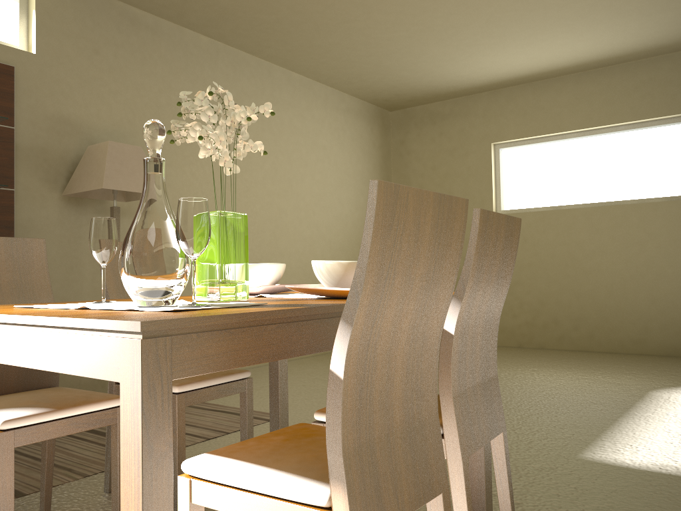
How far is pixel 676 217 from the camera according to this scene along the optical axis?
19.0 ft

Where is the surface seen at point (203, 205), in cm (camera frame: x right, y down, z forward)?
(-29, -11, 126)

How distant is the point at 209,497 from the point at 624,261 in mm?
5825

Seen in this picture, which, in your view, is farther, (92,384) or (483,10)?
(483,10)

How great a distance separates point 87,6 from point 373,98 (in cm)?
363

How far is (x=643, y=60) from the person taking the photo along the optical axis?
5985 mm

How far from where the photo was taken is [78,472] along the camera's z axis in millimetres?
2618

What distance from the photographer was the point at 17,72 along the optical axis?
3.90m

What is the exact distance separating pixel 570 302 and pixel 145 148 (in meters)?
4.57

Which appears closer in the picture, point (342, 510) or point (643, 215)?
point (342, 510)

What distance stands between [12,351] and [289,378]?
3852 millimetres

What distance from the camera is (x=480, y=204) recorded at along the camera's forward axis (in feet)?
22.9

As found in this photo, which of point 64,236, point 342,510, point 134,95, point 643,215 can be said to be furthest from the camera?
point 643,215

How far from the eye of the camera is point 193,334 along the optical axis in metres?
1.02

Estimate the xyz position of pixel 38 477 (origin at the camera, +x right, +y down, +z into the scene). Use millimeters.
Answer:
(-1310, 964, 2562)

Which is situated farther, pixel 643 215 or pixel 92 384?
pixel 643 215

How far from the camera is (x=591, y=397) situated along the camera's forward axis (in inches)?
157

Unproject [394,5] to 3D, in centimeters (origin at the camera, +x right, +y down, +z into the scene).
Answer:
(43, -199, 470)

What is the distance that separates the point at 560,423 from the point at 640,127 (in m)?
4.01

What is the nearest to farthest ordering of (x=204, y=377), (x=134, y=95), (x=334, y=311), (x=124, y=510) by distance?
(x=124, y=510) → (x=334, y=311) → (x=204, y=377) → (x=134, y=95)

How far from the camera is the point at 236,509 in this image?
1157 mm

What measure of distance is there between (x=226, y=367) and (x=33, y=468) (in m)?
2.14

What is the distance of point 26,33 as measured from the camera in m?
4.06
